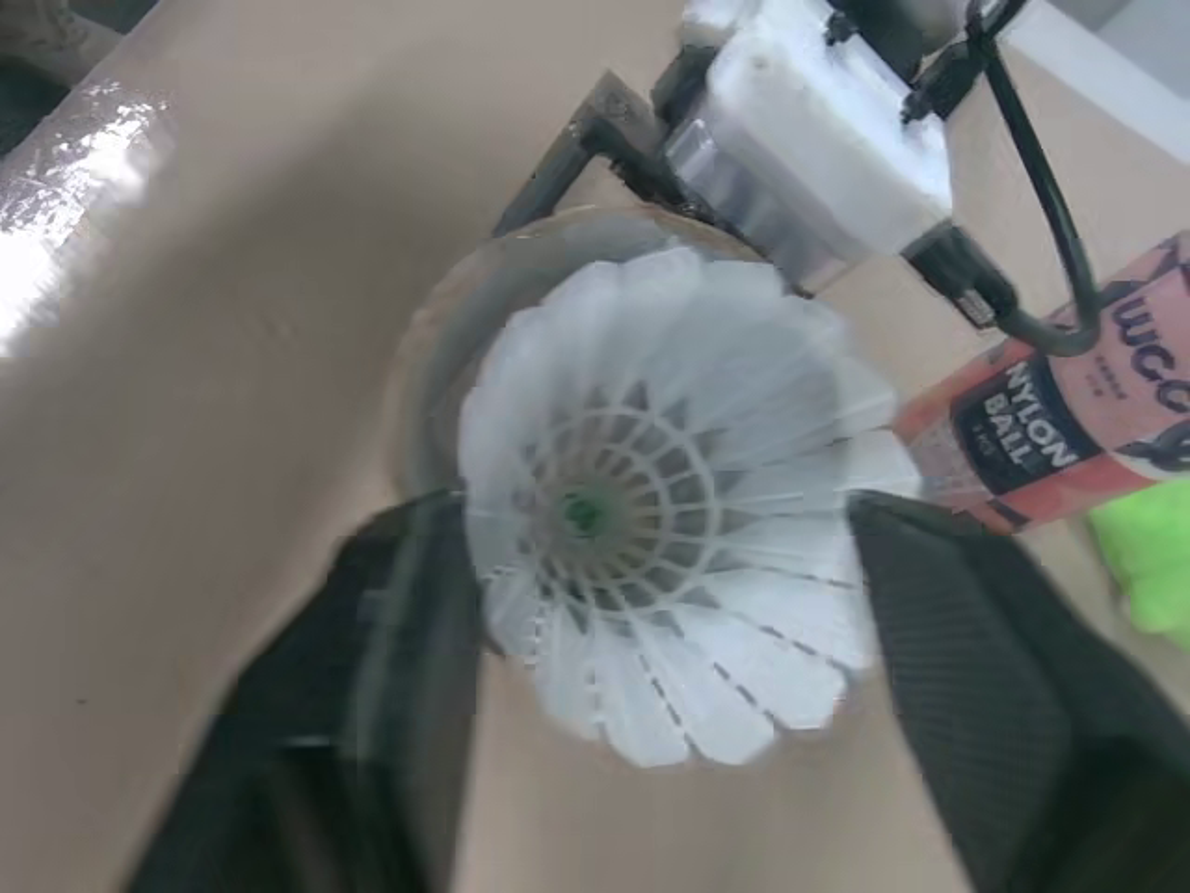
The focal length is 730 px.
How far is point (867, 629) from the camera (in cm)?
11.1
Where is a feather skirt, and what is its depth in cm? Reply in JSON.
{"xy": [653, 503], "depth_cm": 12.9}
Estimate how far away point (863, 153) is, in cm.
12.7
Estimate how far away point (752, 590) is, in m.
0.122
